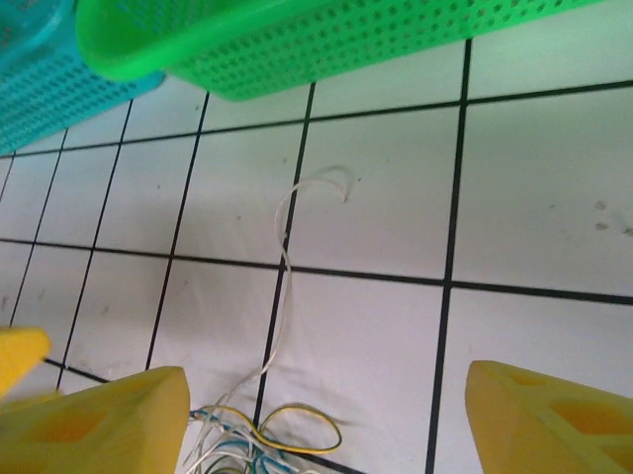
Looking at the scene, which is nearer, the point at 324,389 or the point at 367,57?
the point at 324,389

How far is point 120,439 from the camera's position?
6.5 centimetres

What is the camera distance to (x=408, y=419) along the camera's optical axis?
18.9cm

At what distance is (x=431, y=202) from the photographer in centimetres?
20.8

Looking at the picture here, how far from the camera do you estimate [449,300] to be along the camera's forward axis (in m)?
0.193

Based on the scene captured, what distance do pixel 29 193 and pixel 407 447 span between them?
449 mm

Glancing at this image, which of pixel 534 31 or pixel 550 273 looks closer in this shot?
pixel 550 273

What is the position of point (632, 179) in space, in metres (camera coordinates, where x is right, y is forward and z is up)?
(0.138, 0.169, 0.027)

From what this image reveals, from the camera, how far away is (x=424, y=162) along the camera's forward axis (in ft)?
0.707

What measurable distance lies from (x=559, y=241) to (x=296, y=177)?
0.152 metres

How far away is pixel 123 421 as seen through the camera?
0.066m

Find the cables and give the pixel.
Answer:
[268, 434]

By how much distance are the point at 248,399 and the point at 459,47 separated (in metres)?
0.239

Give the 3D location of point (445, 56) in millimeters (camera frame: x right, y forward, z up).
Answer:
(75, 224, 107)

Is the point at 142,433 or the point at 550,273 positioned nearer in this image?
the point at 142,433

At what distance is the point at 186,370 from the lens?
26.0 cm

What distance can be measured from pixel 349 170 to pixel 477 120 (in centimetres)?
7.5

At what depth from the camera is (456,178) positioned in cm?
20.5
